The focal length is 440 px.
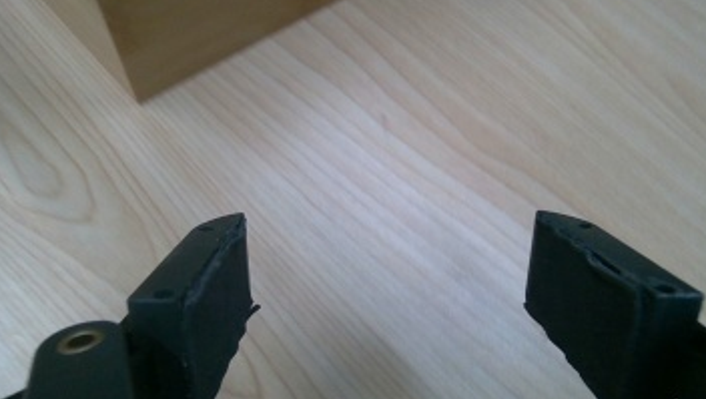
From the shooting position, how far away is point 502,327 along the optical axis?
0.144 metres

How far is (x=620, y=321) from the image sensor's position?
0.223ft

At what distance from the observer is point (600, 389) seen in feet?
0.237

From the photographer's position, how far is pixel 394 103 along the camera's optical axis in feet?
0.584

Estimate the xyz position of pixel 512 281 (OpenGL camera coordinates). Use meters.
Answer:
(0.056, -0.029, -0.152)

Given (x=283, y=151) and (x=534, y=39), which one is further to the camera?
(x=534, y=39)

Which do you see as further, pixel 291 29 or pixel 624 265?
pixel 291 29

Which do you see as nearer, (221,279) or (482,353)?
(221,279)

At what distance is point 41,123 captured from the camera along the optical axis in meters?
0.146

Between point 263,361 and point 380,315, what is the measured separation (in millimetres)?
38

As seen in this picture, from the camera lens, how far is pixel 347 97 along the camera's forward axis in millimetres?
175

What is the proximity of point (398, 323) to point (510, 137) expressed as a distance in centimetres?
9.3

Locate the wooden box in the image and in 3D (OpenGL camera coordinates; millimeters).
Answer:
[219, 17], at (-47, 64, -154)

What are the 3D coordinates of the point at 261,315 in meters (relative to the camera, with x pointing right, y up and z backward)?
(-0.028, -0.035, -0.131)

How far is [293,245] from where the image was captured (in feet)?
0.470

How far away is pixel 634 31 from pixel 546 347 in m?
0.183

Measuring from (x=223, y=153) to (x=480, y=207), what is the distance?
3.76 inches

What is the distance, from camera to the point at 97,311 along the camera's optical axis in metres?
0.123
